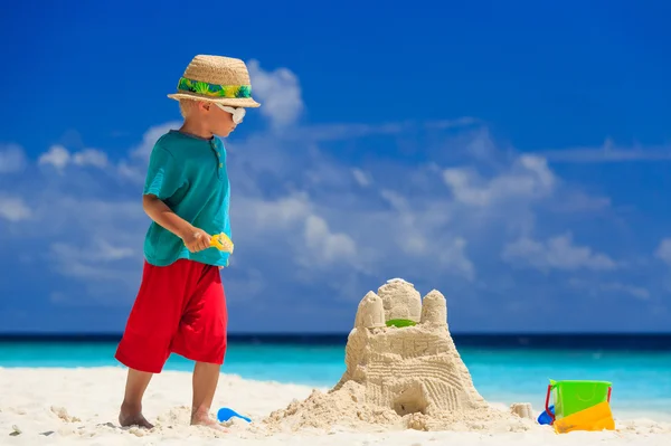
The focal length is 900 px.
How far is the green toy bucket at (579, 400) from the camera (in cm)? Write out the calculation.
Edges: (548, 400), (609, 401)
Real size ~ 35.3 cm
Size in pixels = sqrt((609 - 548)**2 + (401 - 400)**2) = 61 px
Depth = focal length * real size / size in pixels = 900 * 35.3 / 61 = 520.8 cm
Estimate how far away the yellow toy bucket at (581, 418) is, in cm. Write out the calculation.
Edges: (553, 422), (613, 418)
Real size ~ 33.8 cm
Size in pixels = sqrt((613 - 553)**2 + (422 - 418)**2) = 60 px
Depth = focal length * real size / size in pixels = 900 * 33.8 / 60 = 507.0 cm
